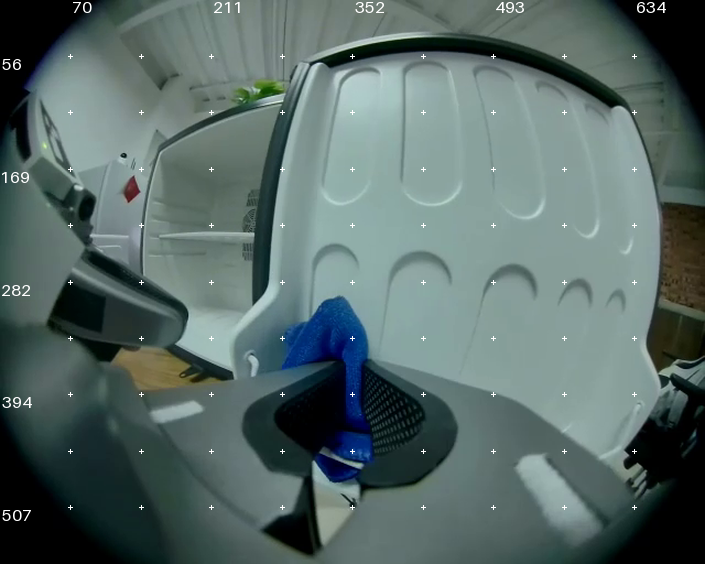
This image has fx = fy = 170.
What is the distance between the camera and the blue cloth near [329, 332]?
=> Around 10.0 cm.
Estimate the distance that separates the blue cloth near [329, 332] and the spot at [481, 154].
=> Around 15.4 cm.
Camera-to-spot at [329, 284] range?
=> Around 12.5 cm.
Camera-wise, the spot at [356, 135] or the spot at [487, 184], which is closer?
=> The spot at [487, 184].
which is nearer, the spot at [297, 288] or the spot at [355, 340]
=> The spot at [355, 340].
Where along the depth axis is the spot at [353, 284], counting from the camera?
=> Around 11.8 cm.
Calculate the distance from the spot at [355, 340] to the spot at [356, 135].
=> Around 14.9 cm.
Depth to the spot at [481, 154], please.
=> Around 8.0 cm.
